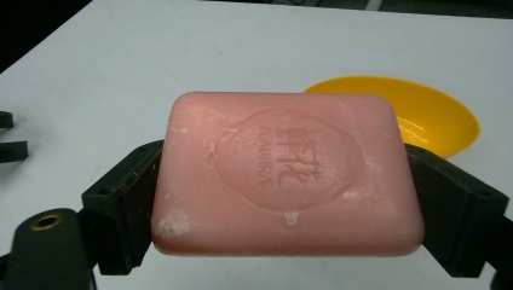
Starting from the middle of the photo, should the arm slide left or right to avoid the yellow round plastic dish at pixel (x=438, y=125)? Left.
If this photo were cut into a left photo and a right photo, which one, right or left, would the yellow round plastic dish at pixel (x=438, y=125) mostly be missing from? Left.
